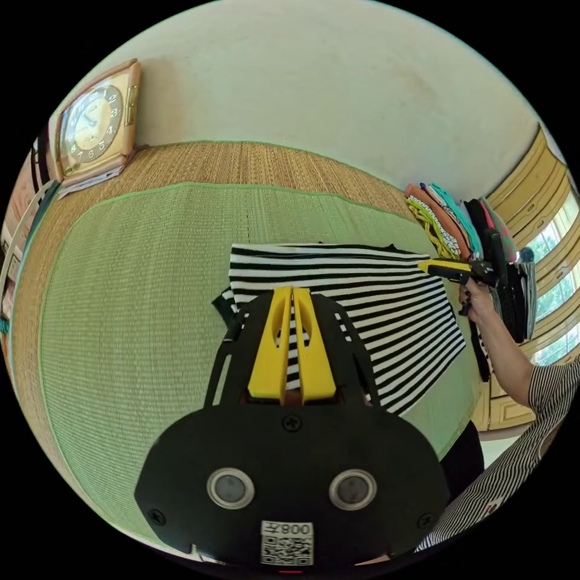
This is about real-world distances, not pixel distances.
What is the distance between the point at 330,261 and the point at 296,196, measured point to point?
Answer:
Approximately 17.3 centimetres
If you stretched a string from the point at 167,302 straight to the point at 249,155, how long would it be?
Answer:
Approximately 41.0 centimetres
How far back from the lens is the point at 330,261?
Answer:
Approximately 27.1 centimetres
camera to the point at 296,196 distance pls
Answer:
Approximately 32.7 centimetres
